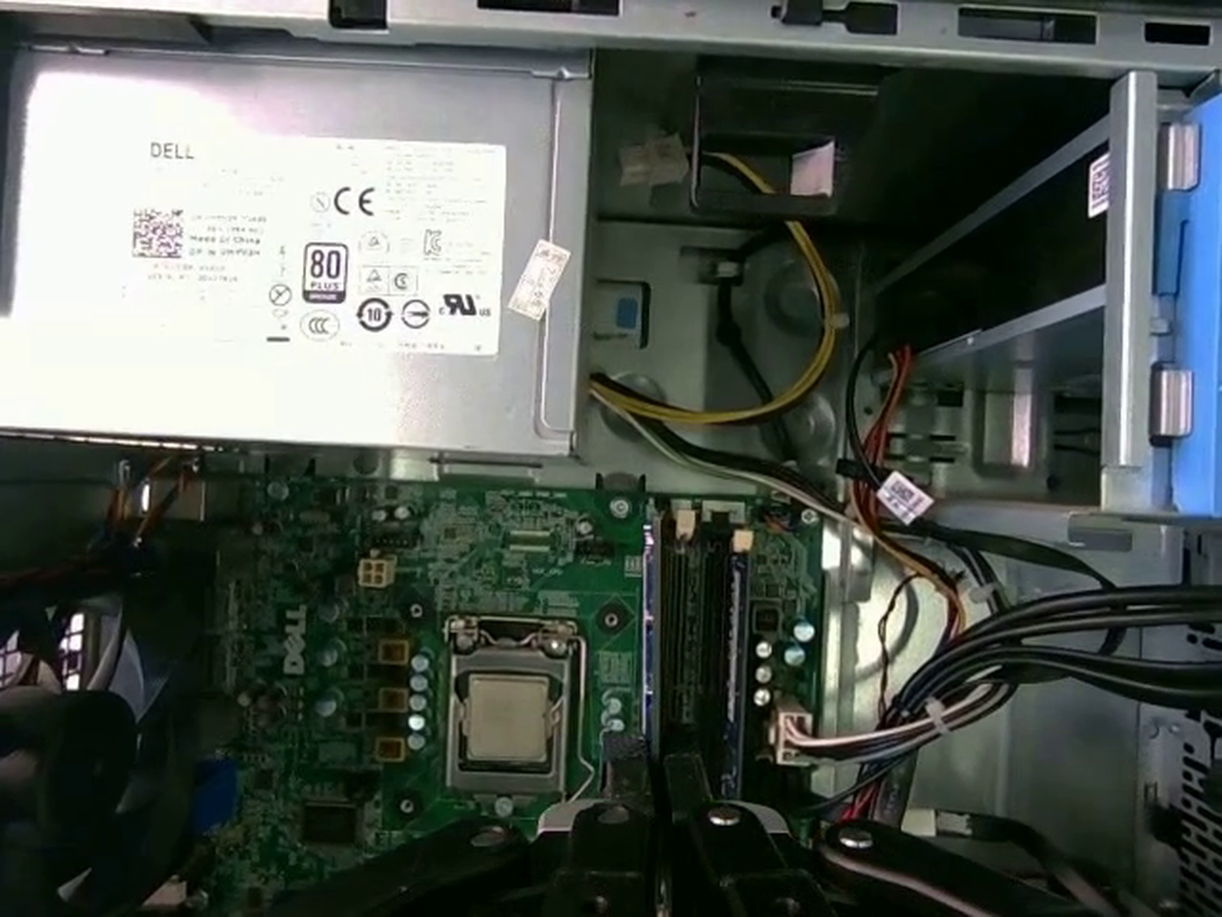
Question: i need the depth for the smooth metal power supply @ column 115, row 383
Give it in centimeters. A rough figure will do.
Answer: 15 centimeters

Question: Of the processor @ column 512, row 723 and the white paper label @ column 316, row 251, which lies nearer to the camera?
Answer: The white paper label

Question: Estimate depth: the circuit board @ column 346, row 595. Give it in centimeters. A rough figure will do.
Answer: 29 centimeters

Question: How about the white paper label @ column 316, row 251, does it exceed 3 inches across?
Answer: No

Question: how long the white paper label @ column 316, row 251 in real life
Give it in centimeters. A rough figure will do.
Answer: 8 centimeters

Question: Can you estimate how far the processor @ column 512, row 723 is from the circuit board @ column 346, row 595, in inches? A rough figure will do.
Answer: 3 inches

